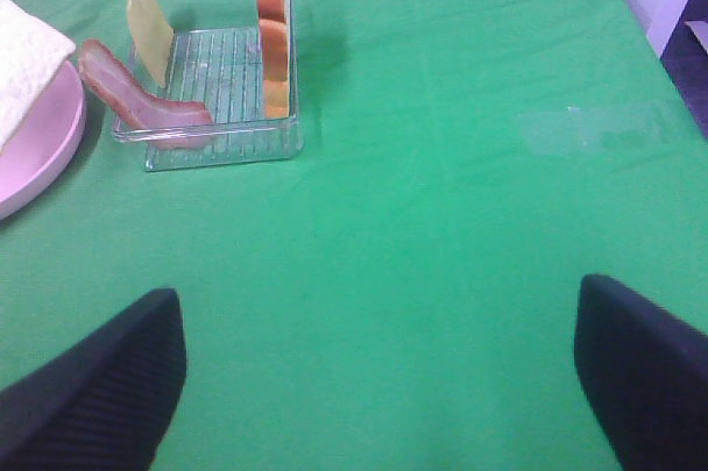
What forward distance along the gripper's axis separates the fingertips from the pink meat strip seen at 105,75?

The pink meat strip seen at 105,75 is 31.5 cm ahead.

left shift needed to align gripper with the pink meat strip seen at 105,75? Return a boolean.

true

